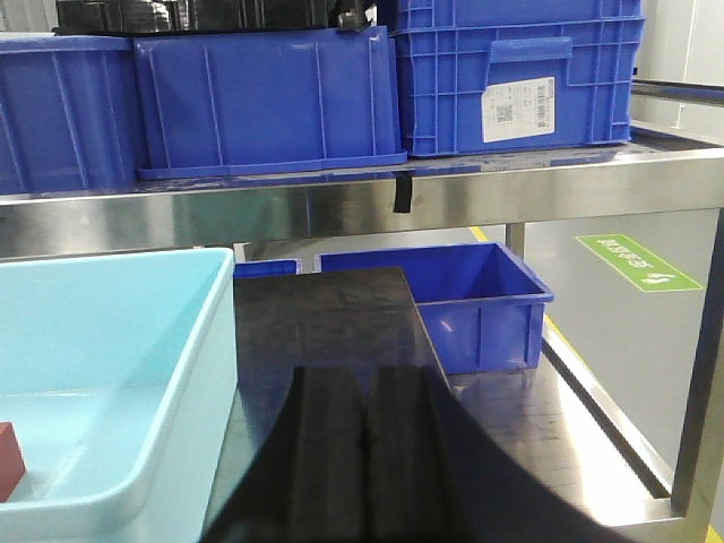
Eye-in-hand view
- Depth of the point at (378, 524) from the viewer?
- 7.3 centimeters
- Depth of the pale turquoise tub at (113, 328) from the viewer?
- 40.4 centimeters
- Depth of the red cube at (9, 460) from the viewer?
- 32.5 centimeters
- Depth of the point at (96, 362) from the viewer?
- 41.0 centimeters
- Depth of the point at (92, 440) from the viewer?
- 36.3 centimeters
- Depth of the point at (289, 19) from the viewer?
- 70.7 centimeters
